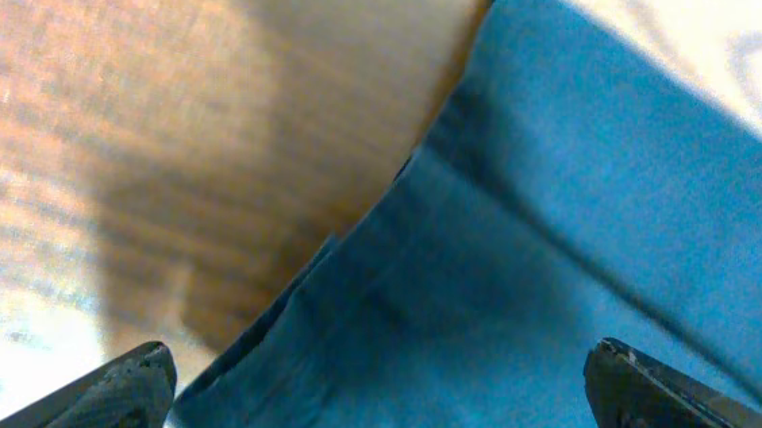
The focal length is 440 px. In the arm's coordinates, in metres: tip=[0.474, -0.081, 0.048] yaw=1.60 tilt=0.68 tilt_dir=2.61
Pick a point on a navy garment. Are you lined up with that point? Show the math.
Navy garment: pixel (589, 215)
Going straight down, the gripper lands at: (312, 324)
Offset right in the image ~ 0.120 m
Offset up in the image ~ 0.043 m
Image right, in the arm's axes = (cos(yaw), sin(yaw)) = (cos(1.60), sin(1.60)) = (-0.029, 1.000)
Image up, in the arm's axes = (-sin(yaw), cos(yaw)) = (-1.000, -0.029)
Move = offset right * image right + offset up * image up = 0.120 * (-0.029, 1.000) + 0.043 * (-1.000, -0.029) = (-0.046, 0.119) m
Goal = tip + move = (0.474, -0.081) + (-0.046, 0.119) = (0.428, 0.038) m
Length of the move = sqrt((-0.046)**2 + 0.119**2) = 0.128 m
Lined up (within 0.02 m)? 0.128 >= 0.02, so no
